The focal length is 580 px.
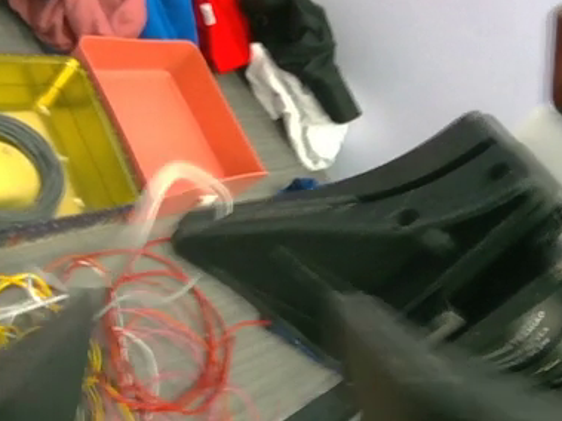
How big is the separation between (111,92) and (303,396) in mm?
415

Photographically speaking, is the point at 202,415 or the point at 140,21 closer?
the point at 202,415

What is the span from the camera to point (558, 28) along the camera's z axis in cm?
20.5

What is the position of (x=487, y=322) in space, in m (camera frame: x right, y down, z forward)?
(0.069, 0.038, 0.200)

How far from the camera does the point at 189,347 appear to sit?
577 millimetres

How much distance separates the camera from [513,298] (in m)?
0.197

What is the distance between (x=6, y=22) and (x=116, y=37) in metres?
0.118

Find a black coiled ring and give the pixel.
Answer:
[30, 166]

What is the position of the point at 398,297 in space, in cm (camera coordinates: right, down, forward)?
(4.1, 3.1, 21.1)

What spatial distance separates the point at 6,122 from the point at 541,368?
1.589 feet

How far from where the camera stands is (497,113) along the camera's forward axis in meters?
0.834

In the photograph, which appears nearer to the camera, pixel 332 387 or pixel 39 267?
pixel 39 267

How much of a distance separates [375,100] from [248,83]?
0.665 feet

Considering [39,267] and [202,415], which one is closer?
[39,267]

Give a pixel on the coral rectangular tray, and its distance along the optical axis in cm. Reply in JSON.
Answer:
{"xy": [163, 114], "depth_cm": 71.5}

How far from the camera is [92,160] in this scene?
0.589m

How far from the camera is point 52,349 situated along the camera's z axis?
0.338ft

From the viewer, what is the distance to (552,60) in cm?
21.3

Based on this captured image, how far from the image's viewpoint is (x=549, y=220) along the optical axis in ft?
0.642

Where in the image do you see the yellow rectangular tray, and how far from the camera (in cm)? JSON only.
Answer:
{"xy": [0, 70], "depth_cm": 52.8}
